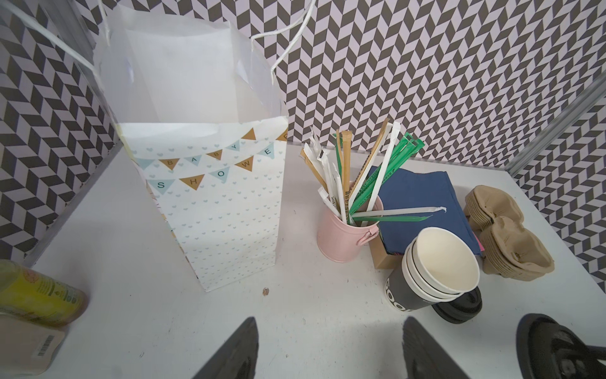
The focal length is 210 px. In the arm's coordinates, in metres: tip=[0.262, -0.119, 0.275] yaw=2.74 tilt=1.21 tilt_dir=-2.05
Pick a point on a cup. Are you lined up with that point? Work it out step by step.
Cup: at (341, 238)
Going straight down, the gripper lands at: (280, 378)
Gap right in the image ≈ 0.074 m
Gap up in the image ≈ 0.165 m
Image right, in the arm's axes = (cos(yaw), sin(yaw)) = (cos(2.74), sin(2.74)) = (-0.920, 0.391)
Image up, in the arm's axes = (-sin(yaw), cos(yaw)) = (-0.391, -0.920)
Move = gap right · image right + gap up · image up = 0.074 · (-0.920, 0.391) + 0.165 · (-0.391, -0.920) = (-0.133, -0.123) m
Goal = tip + move = (0.262, -0.119) + (-0.133, -0.123) = (0.129, -0.242) m
Length of the move = √((-0.133)² + (-0.123)²) = 0.181 m
Lined up (within 0.02 m)? 0.181 ≥ 0.02, so no
